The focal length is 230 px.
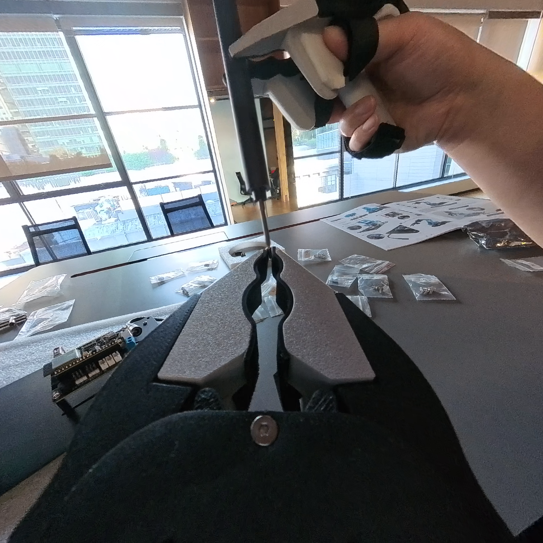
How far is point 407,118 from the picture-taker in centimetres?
19.6

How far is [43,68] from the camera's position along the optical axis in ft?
8.00

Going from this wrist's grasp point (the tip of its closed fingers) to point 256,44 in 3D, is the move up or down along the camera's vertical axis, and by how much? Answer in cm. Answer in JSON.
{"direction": "up", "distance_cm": 13.3}

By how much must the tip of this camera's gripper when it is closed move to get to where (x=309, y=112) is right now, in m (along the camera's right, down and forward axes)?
(0.034, -0.126, 0.048)

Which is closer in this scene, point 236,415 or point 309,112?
point 236,415

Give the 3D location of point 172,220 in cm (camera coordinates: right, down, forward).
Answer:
(-102.1, -52.7, 234.1)

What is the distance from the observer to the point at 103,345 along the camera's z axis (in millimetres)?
219

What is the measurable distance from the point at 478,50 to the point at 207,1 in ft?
11.81

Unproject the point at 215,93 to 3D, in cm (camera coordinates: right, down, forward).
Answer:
(-62.3, -197.5, 252.7)

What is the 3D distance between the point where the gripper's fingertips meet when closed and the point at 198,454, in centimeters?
11.9

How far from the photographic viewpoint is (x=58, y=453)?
16.4 cm

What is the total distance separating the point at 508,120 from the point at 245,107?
0.657 ft

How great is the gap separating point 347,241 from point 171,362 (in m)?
0.47

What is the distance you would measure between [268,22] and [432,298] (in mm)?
308

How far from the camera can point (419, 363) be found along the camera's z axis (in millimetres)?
203

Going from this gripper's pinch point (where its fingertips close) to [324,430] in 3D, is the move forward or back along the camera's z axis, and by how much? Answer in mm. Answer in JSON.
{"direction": "back", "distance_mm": 103}

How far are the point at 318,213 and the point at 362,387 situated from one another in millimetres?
717

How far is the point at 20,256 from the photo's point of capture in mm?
3018

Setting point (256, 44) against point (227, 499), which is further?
point (256, 44)

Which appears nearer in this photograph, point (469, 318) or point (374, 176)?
point (469, 318)

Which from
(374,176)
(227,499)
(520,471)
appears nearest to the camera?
(227,499)

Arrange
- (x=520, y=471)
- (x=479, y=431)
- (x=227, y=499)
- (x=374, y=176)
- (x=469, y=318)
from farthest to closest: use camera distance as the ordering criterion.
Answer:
(x=374, y=176) > (x=469, y=318) > (x=479, y=431) > (x=520, y=471) > (x=227, y=499)

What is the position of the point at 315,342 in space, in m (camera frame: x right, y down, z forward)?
(0.014, 0.023, 0.075)

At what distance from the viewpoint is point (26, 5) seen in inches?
82.37

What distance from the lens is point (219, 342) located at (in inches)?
2.96

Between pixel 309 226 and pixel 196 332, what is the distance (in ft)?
1.88

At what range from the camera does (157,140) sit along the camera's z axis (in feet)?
9.93
